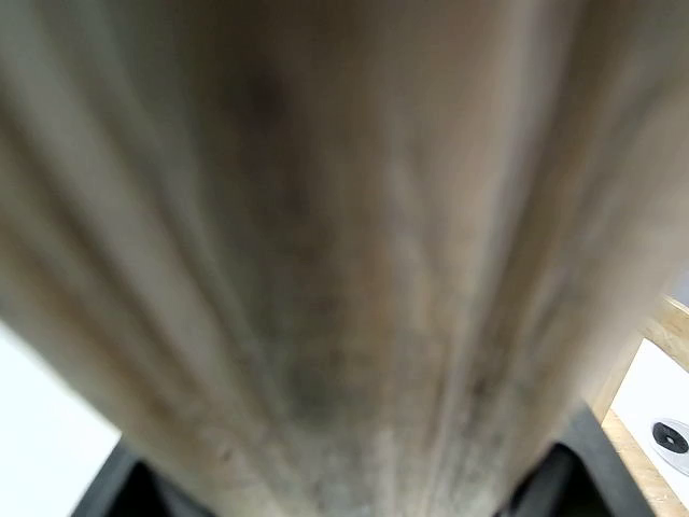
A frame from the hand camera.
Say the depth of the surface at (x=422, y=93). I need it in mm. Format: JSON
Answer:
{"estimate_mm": 40}
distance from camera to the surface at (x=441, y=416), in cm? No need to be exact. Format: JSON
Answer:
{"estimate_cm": 8}
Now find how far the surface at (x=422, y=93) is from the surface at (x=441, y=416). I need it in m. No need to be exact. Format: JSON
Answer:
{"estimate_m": 0.08}
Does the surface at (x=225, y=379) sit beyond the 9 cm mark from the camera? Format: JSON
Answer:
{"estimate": false}
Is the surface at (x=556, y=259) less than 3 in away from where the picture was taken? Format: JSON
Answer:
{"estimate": true}
